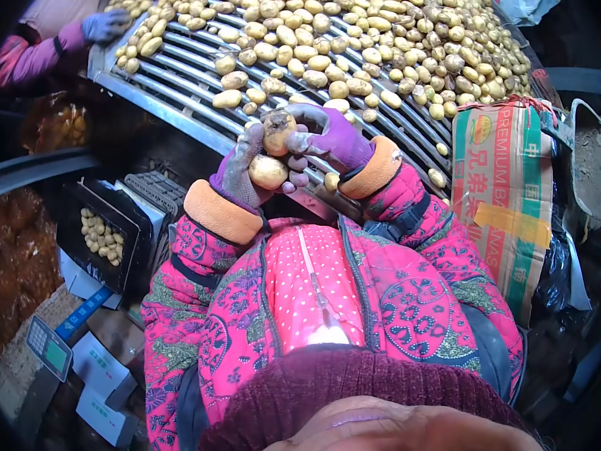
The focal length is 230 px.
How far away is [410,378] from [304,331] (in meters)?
0.094

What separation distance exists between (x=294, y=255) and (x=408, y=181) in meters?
0.178

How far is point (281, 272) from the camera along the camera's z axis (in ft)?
0.772

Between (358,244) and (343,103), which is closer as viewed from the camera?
(358,244)

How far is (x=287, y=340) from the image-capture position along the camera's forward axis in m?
0.173

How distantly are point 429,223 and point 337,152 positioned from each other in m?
0.167

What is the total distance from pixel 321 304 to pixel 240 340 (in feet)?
0.248

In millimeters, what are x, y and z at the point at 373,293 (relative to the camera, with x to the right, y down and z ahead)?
(64, 59, 189)

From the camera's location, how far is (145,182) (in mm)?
938

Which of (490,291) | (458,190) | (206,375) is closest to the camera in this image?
(206,375)

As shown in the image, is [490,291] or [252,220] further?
[252,220]

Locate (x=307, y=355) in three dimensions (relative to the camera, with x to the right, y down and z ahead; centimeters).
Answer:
(0.4, 7.7, 12.2)

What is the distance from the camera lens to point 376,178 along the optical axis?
26.8 cm

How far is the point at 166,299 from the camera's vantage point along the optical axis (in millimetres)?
265

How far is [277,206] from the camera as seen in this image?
65.2 cm

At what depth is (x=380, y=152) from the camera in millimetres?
261

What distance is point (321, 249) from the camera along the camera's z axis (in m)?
0.247

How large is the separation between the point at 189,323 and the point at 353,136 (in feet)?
1.004

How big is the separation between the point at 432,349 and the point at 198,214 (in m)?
0.276

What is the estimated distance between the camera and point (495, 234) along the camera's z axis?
29.6 centimetres

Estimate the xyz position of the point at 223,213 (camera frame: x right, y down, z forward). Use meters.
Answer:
(-0.090, -0.015, 0.263)

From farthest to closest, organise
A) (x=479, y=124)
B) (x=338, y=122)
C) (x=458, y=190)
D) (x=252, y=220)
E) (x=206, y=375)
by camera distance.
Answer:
(x=458, y=190) > (x=479, y=124) > (x=252, y=220) > (x=338, y=122) > (x=206, y=375)

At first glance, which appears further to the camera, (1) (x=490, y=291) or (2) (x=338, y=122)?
(2) (x=338, y=122)
